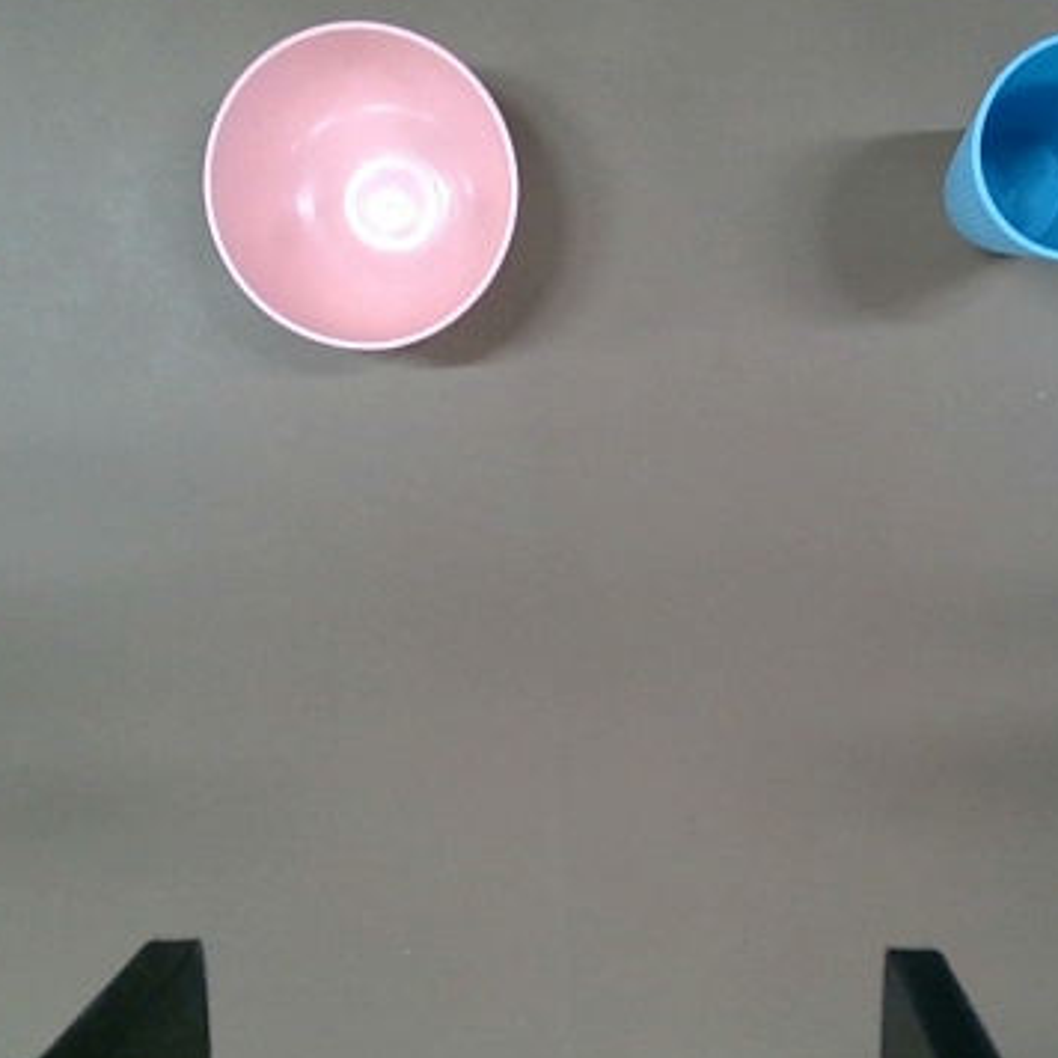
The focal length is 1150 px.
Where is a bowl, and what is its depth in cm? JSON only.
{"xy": [364, 164], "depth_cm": 52.7}
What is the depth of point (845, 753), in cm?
57.3
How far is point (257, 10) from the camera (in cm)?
52.9
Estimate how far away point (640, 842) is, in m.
0.585
